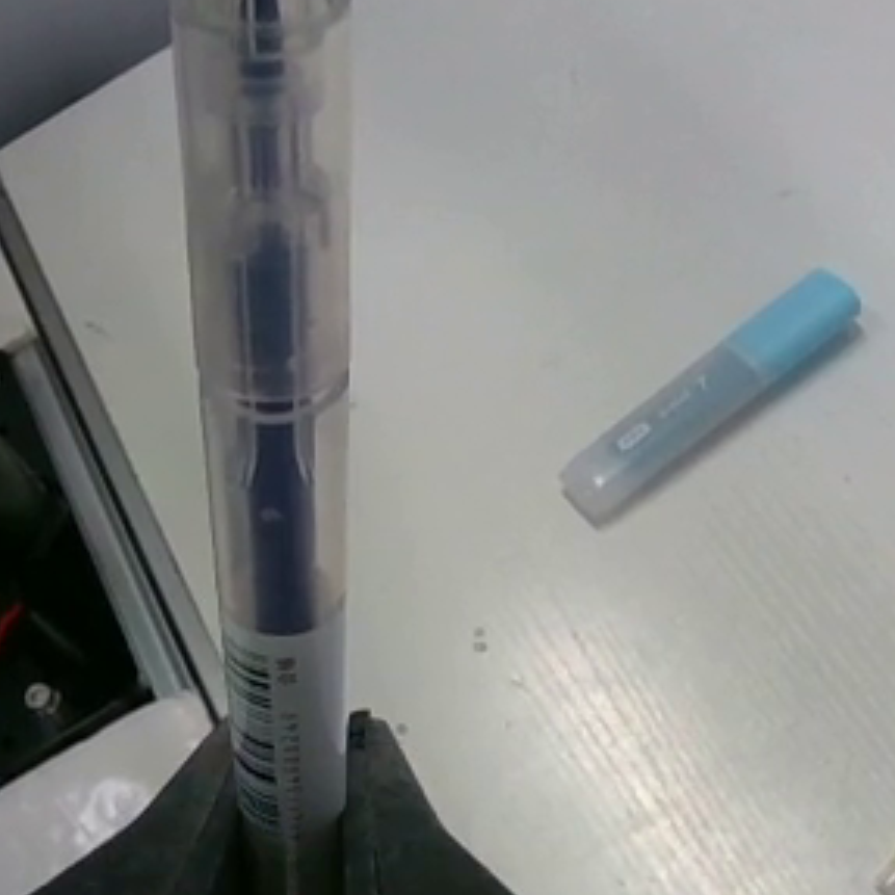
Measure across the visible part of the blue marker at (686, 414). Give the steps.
Physical size ≈ 11.7 cm
Edge pixels: (574, 500), (850, 291)
Size in pixels = √((850 - 574)² + (500 - 291)²) = 346 px
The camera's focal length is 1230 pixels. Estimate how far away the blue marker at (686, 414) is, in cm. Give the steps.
Distance = focal length × physical size / size in pixels = 1230 × 11.7 / 346 = 41.6 cm
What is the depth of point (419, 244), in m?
0.51
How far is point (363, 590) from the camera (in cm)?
43.7
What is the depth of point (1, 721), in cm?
45.4
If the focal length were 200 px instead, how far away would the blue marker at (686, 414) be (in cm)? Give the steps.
Distance = focal length × physical size / size in pixels = 200 × 11.7 / 346 = 6.8 cm
